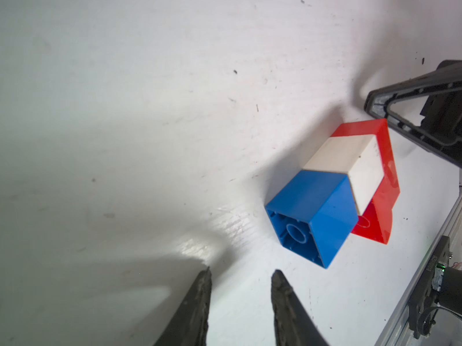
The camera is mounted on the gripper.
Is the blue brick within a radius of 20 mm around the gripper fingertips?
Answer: No
